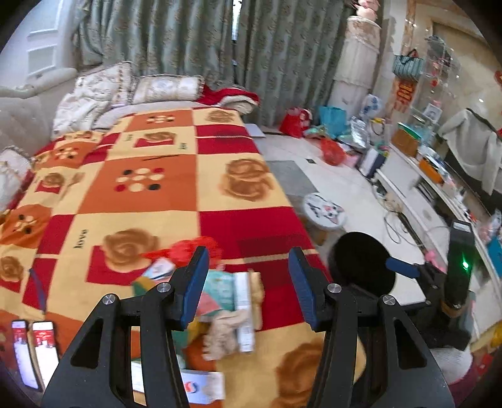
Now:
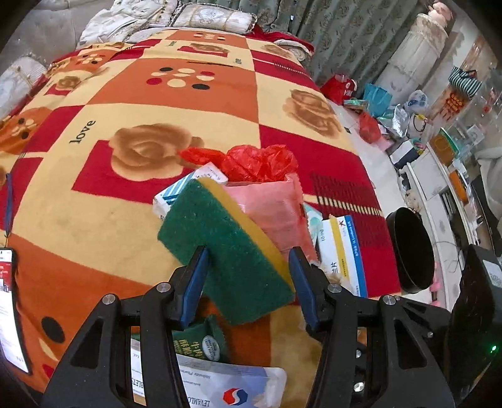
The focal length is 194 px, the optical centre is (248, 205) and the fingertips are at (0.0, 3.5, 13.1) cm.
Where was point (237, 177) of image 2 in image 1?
[178, 263]
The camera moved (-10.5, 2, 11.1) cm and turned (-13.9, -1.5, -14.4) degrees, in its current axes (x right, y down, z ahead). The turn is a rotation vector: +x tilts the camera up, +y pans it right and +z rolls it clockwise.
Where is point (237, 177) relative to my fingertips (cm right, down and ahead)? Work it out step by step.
Same point in image 1: (178, 263)
Lens distortion: too large to triangulate
Estimated depth ≈ 18.9 cm
Right of the camera = (x − centre x) × depth / focal length = (237 − 248) × 18.9 / 194 = -1.1 cm
Down from the camera = (y − centre y) × depth / focal length = (177 − 205) × 18.9 / 194 = -2.7 cm
Offset = (right, down, depth) − fingertips = (-1.1, -2.7, 18.9) − (0.0, 3.5, 13.1) = (-1.1, -6.2, 5.8) cm
Would closing now pinch that exact spot? no
